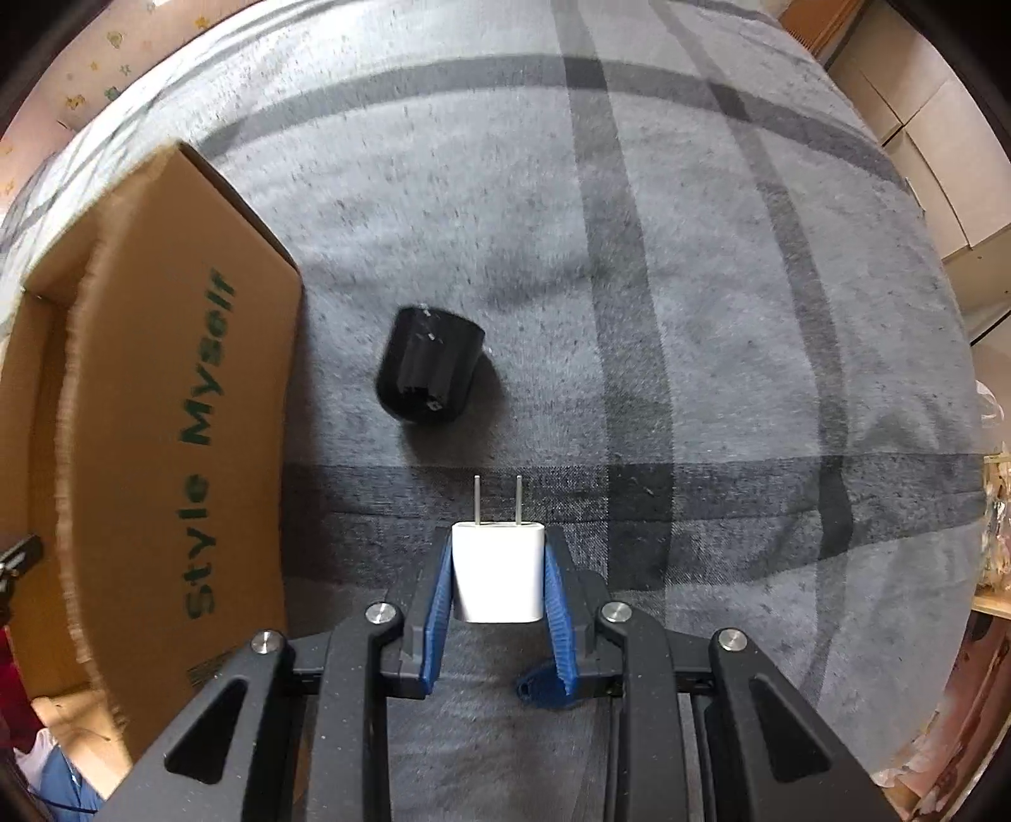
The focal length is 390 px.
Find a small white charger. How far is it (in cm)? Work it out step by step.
Pixel: (496, 558)
Opposite edges: (452, 549), (543, 549)
Size in the image = 543 - 452 = 91 px
True size ≈ 2.6 cm
Distance from the camera = focal length * true size / size in the image = 390 * 2.6 / 91 = 11.1 cm
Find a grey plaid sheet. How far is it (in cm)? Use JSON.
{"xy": [725, 378], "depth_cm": 15.4}
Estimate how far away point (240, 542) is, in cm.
13.0
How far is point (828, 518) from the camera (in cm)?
14.1
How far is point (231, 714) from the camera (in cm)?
4.5
